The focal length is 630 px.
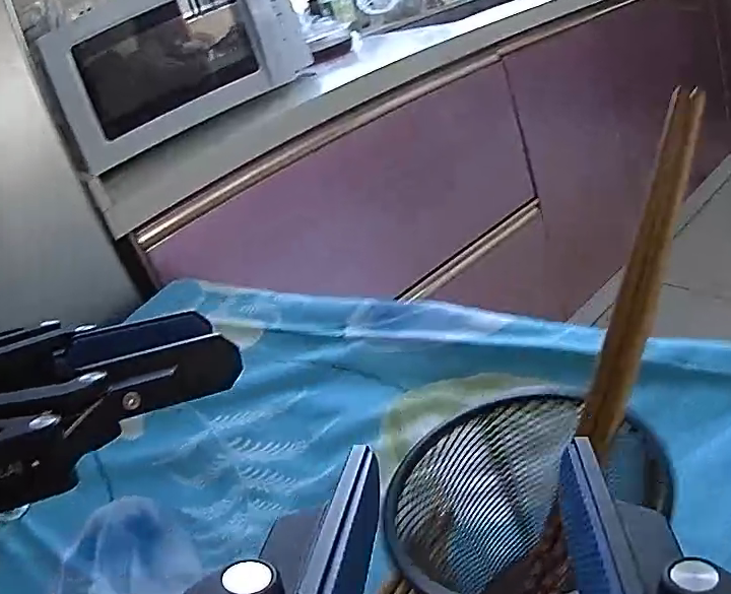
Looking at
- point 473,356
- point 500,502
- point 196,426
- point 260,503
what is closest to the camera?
point 500,502

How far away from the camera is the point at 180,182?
2.617 feet

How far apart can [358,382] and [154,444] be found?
164 mm

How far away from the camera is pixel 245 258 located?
86.9 centimetres

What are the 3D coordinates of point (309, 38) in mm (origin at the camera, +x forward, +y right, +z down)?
(1276, -136, -560)

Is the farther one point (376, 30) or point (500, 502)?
point (376, 30)

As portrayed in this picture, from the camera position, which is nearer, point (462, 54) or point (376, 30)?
point (462, 54)

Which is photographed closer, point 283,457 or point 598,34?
point 283,457

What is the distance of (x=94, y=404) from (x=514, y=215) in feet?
3.683

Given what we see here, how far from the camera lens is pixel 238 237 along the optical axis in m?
0.857

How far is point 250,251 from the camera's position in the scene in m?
0.872

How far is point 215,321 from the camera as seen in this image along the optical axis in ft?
1.839

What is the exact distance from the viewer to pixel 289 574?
8.6 centimetres

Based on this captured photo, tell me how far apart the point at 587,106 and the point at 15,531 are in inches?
51.75

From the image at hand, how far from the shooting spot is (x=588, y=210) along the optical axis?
53.85 inches

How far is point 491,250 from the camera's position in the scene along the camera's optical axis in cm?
118.0

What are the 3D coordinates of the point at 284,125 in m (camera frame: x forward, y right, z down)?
(0.868, -0.120, -0.244)

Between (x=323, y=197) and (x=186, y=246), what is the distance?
22.7cm

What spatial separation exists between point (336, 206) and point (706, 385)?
71.4cm

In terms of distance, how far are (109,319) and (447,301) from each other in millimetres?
637

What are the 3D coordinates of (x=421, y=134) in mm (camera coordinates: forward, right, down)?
(1017, 90, -271)

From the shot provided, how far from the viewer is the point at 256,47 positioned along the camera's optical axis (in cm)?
95.6

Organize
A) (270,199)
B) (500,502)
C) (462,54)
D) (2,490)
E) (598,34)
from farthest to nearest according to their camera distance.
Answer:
(598,34) → (462,54) → (270,199) → (500,502) → (2,490)
